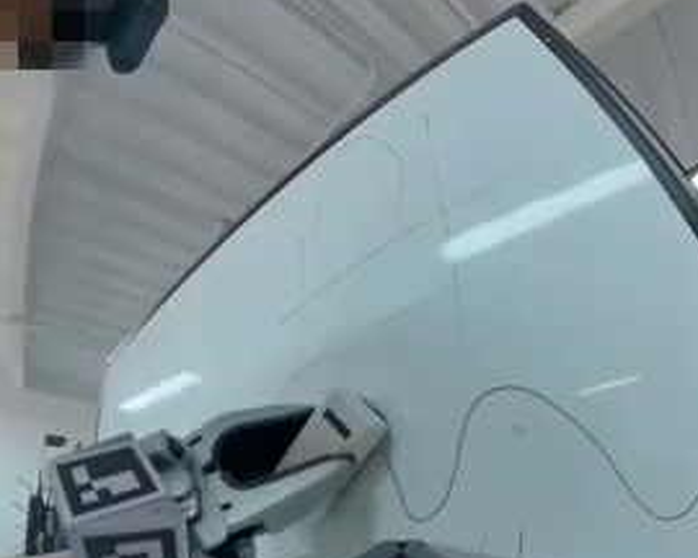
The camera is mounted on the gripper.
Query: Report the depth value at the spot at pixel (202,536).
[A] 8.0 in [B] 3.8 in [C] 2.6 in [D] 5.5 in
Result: A
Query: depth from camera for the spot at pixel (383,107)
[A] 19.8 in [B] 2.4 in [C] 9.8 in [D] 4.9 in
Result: A
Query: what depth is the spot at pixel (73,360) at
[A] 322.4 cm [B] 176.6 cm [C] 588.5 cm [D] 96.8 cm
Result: A
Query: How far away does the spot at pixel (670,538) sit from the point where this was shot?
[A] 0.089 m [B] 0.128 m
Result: B
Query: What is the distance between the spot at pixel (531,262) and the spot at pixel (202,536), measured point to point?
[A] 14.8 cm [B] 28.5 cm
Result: B
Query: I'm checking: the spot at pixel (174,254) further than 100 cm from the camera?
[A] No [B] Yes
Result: B
